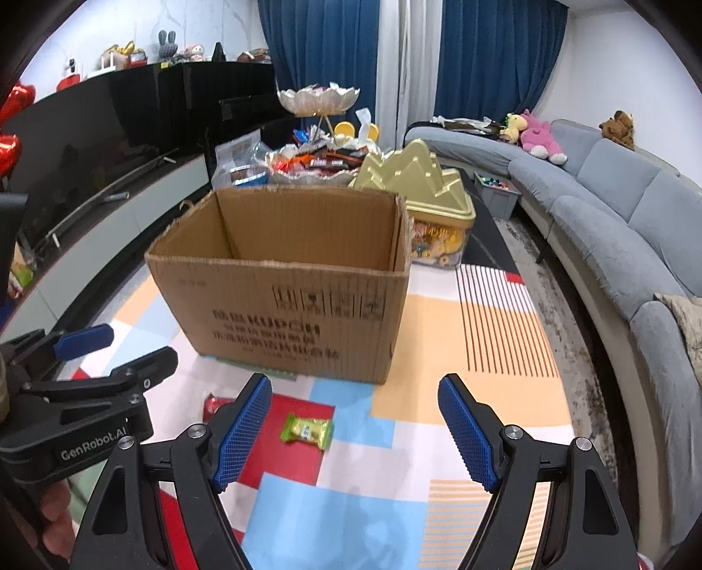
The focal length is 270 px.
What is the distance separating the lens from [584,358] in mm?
734

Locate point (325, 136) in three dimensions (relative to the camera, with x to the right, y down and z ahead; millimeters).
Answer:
(-107, -608, 857)

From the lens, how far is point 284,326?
8.64 inches

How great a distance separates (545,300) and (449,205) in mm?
918

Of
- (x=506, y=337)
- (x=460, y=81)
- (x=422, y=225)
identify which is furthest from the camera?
(x=460, y=81)

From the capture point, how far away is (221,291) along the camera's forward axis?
199mm

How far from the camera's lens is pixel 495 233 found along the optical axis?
53.6cm

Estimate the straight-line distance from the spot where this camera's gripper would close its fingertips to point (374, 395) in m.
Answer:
0.152

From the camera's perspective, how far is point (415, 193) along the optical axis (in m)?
0.364

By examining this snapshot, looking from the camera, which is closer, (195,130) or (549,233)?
(549,233)

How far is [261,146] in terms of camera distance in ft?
1.994

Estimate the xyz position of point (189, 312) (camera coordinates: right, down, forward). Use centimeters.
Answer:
(-16.1, 1.0, 22.9)

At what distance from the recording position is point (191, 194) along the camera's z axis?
136.5cm

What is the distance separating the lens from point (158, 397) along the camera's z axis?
0.244 m

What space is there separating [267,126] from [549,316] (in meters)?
2.142

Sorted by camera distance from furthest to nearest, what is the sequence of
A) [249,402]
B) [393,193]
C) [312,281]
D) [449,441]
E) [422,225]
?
[422,225] > [393,193] > [449,441] > [312,281] > [249,402]

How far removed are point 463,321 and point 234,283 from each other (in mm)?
286

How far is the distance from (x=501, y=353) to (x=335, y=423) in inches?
8.72

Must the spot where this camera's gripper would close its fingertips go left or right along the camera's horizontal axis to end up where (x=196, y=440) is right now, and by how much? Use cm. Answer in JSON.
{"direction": "left", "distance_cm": 4.9}

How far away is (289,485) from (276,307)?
159mm

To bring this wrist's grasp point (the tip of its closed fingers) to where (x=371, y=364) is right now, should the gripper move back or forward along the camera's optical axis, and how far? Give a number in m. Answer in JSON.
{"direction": "forward", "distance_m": 0.115}

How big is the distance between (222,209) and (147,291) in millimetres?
235

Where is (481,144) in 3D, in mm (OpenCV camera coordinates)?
(869, -1079, 1482)

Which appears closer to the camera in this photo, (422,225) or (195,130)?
(422,225)

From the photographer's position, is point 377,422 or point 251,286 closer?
point 251,286

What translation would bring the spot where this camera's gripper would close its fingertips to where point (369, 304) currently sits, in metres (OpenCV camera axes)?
(0.009, -0.034, 0.059)

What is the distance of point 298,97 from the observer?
44.7 centimetres
